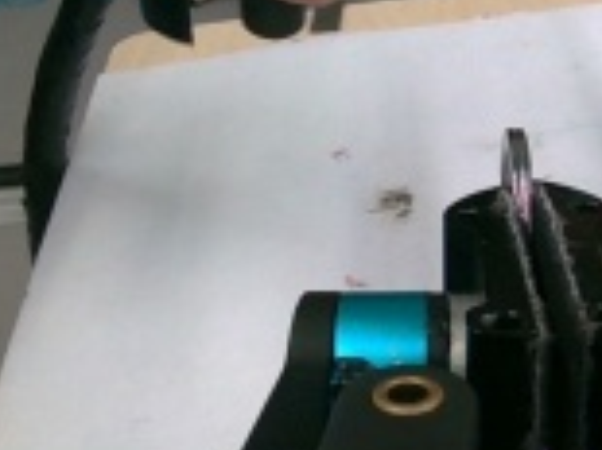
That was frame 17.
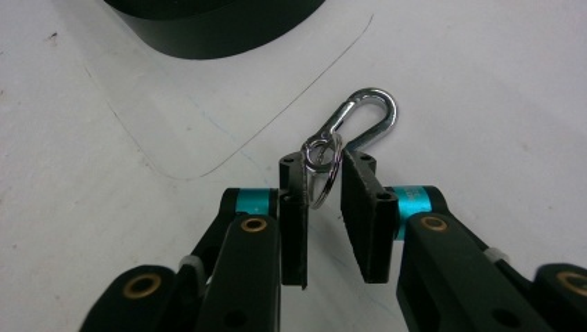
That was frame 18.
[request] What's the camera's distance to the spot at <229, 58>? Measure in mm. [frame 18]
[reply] Roughly 161mm from the viewpoint.
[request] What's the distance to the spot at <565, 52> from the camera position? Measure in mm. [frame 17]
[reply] The depth is 483mm.
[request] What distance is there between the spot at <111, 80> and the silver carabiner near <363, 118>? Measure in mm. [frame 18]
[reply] Looks like 147mm.
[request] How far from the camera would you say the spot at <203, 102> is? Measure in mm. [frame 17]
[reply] Approximately 505mm.
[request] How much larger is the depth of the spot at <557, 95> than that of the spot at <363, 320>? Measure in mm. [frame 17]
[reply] The gap is 358mm.
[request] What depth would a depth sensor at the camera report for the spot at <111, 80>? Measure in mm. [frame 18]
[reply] Close to 175mm.
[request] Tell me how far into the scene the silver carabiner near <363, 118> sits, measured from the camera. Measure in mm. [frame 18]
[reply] Somewhere near 133mm.
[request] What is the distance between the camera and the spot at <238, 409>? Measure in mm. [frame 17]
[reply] Its depth is about 324mm.
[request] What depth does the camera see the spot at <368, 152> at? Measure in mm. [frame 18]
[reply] I'd estimate 126mm.
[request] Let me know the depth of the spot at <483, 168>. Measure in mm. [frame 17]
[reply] It's about 410mm away.
